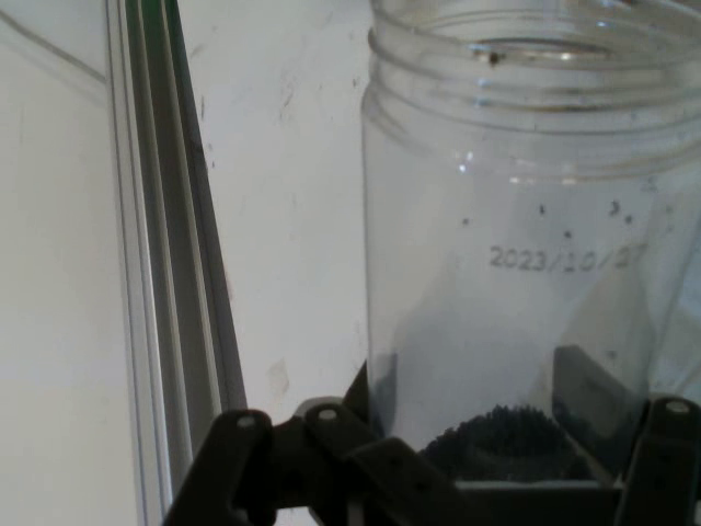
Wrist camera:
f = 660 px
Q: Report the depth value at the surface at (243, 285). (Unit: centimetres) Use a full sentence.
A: The z-distance from the camera to the surface at (243, 285) is 42.5 centimetres.
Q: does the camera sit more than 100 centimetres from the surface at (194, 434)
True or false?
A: False
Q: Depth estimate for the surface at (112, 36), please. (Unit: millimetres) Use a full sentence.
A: Measured from the camera, the surface at (112, 36) is 765 millimetres away.
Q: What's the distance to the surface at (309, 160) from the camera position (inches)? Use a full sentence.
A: Relative to the camera, the surface at (309, 160) sits at a depth of 15.0 inches.
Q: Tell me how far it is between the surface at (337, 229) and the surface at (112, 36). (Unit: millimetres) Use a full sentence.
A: In the real scene, the surface at (337, 229) and the surface at (112, 36) are separated by 548 millimetres, point to point.
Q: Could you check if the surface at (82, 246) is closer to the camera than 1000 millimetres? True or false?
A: True
